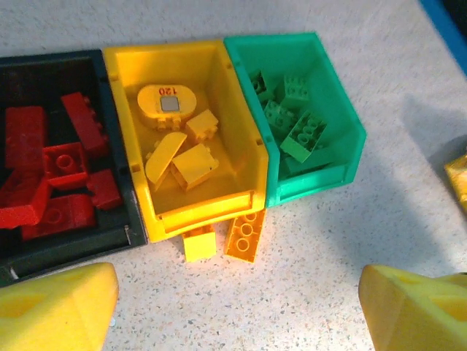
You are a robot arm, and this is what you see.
Which word wrongly describes where the block at (245, 228) is relative to the red studded plastic brick at (95, 140), left or right?
Left

In a mirror-image copy of this photo, is the red studded plastic brick at (95, 140) to the left or right of the block at (245, 228)?
Right

Sorting the block at (245, 228) and the red studded plastic brick at (95, 140) by pixel row counted from the top, largest first, which ends up first in the list: the block at (245, 228) or the red studded plastic brick at (95, 140)?
The block

Which has less clearance from the photo's top edge, the red studded plastic brick at (95, 140) or the block at (245, 228)?
The red studded plastic brick

